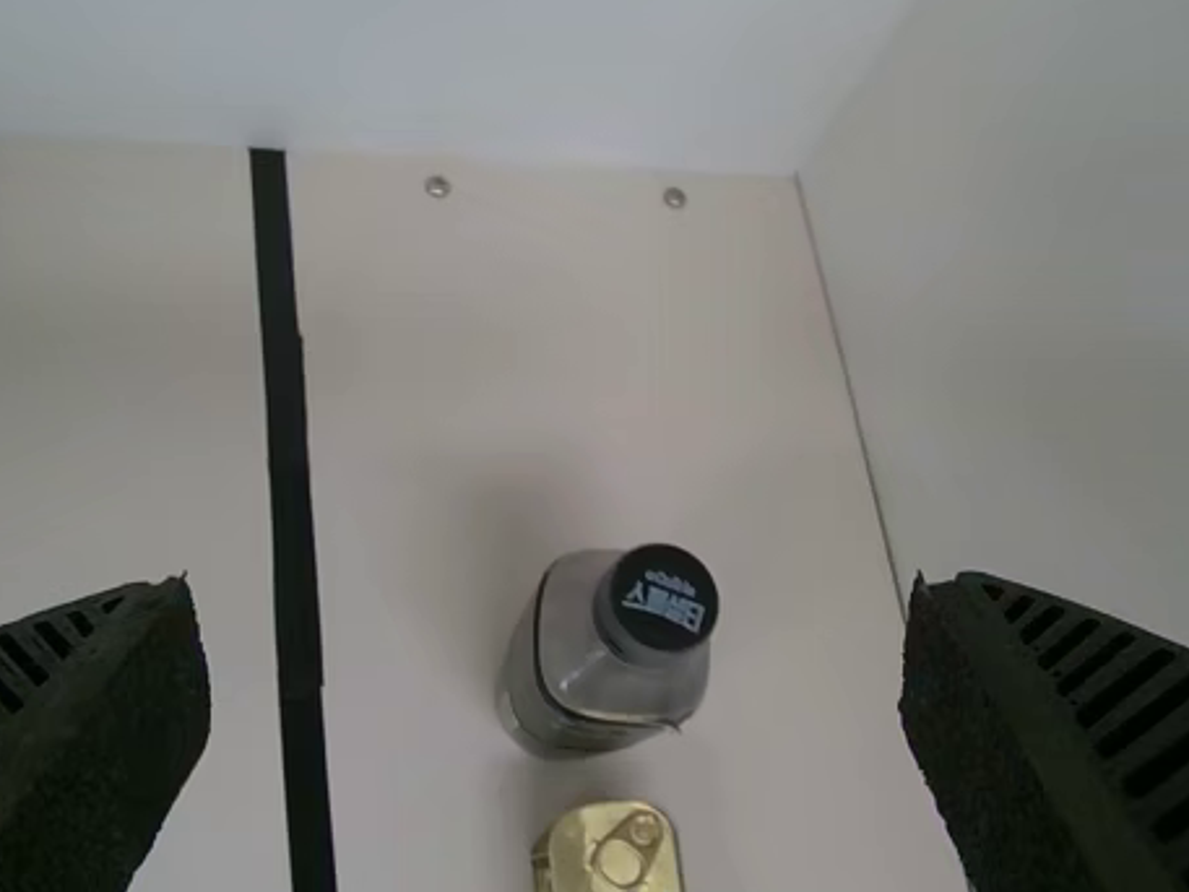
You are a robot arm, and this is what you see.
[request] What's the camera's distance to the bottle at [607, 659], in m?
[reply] 0.35 m
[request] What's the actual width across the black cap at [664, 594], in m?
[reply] 0.04 m
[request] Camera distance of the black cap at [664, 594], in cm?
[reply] 34 cm
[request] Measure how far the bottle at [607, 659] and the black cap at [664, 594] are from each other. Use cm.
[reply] 3 cm
